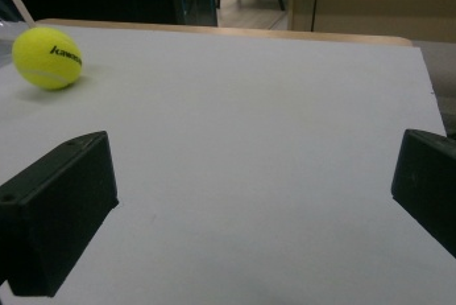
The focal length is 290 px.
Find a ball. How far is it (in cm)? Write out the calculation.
Pixel: (46, 57)
Endpoints: (26, 80), (69, 36)
Span in the image = sqrt((69 - 26)^2 + (80 - 36)^2) = 62 px
Physical span: about 6.7 cm
Distance from the camera = focal length * physical span / span in the image = 290 * 6.7 / 62 = 31.3 cm
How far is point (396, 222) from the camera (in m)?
0.163
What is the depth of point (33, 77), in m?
0.304
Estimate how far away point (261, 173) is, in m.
0.202
